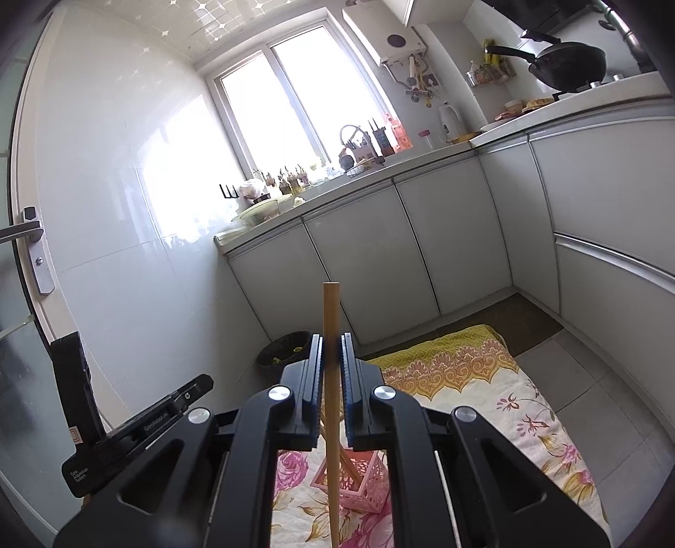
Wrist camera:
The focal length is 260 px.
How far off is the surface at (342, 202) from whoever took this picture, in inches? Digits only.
40
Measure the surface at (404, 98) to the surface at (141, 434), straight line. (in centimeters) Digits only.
179
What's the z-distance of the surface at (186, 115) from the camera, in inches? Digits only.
44
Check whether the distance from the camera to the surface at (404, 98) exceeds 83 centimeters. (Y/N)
Y
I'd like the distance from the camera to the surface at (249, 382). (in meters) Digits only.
0.95
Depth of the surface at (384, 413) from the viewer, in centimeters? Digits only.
7
